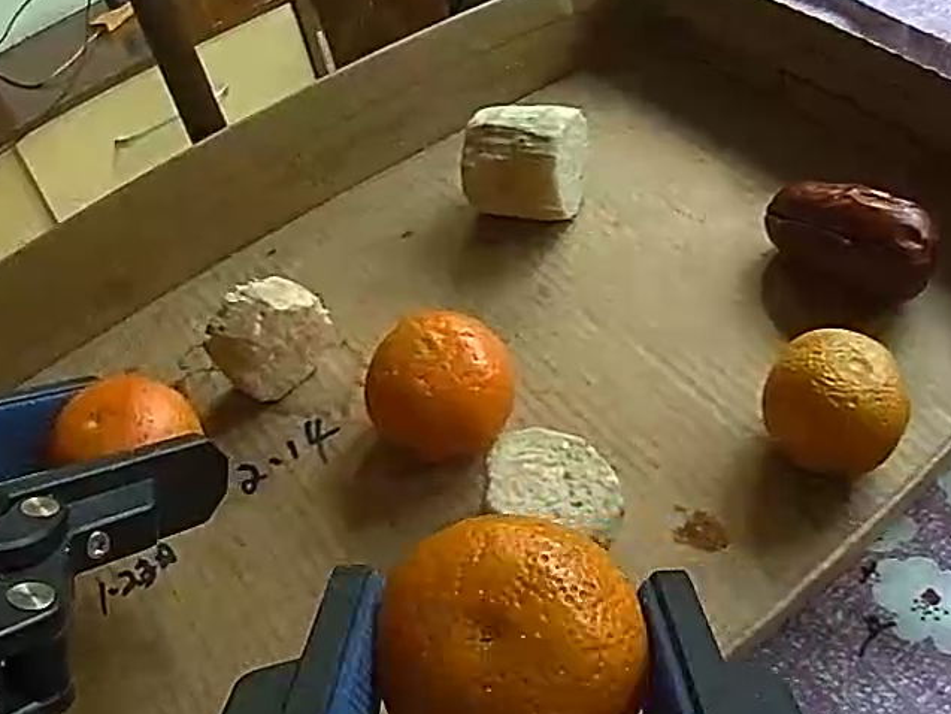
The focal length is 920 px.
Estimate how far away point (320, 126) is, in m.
0.285
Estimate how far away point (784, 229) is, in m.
0.236
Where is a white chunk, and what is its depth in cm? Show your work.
Pixel: (527, 156)
Edges: (524, 105), (524, 218)
Size in pixels = 218 − 105 = 113 px
Physical size ≈ 3.2 cm
Depth = focal length × physical size / size in pixels = 920 × 3.2 / 113 = 26.1 cm
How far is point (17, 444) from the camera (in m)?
0.177
